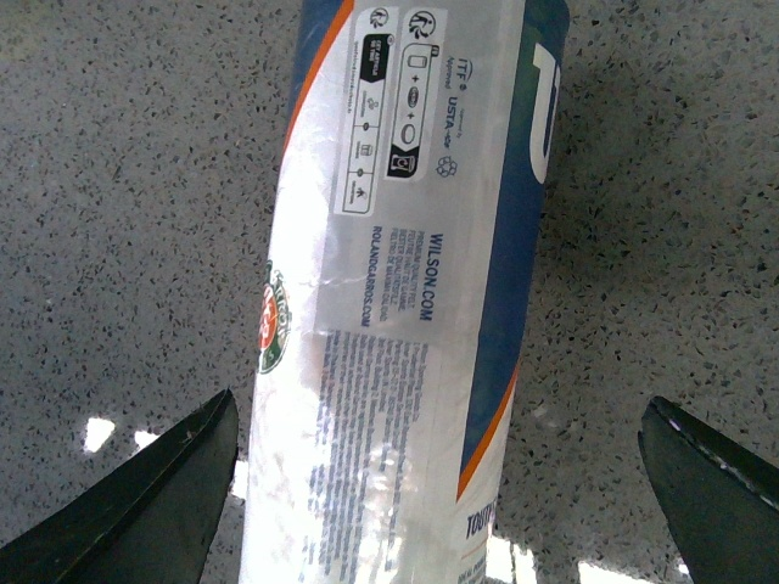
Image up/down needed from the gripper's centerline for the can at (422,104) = up
